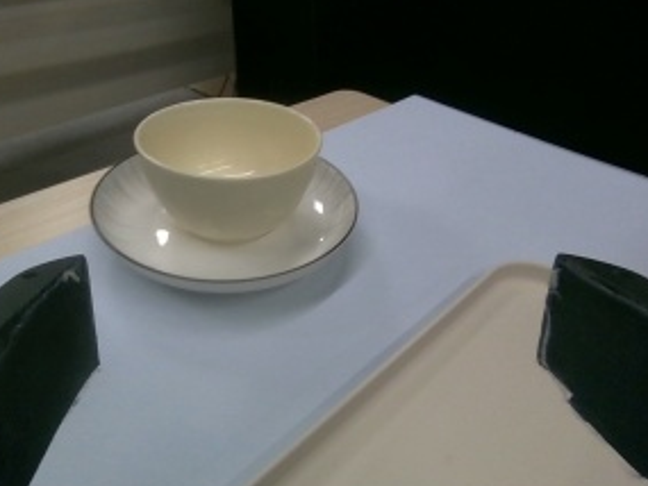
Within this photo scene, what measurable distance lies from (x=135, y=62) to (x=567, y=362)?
162.9 cm

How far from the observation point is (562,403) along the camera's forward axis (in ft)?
0.873

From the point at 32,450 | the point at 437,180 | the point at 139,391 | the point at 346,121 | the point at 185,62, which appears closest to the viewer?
the point at 32,450

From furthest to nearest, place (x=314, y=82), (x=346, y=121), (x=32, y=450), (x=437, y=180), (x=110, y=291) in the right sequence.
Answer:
(x=314, y=82) > (x=346, y=121) > (x=437, y=180) > (x=110, y=291) > (x=32, y=450)

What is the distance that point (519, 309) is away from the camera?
31.9 centimetres

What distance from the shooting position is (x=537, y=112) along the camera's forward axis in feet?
2.858

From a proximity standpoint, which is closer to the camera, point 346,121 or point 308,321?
point 308,321

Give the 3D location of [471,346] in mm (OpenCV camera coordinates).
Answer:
(82, 58, 289)

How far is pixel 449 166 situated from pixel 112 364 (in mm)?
337

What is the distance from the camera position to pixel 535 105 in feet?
2.852

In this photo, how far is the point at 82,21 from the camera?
4.270ft

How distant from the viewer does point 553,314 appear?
3.65 inches

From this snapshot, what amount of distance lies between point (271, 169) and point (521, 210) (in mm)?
206

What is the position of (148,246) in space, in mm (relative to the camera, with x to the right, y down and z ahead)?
(-117, 2, 319)

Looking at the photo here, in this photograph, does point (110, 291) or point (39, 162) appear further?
point (39, 162)

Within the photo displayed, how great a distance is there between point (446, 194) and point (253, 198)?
20.1 cm

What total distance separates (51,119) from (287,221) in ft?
4.306

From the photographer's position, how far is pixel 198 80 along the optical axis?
1.692m

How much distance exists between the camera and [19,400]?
6.4 centimetres

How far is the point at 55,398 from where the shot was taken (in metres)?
0.073

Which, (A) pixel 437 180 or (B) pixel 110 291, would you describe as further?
(A) pixel 437 180

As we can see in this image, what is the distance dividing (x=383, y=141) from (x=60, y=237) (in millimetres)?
306

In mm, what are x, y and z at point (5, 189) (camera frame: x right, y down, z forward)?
(-969, -164, 1397)
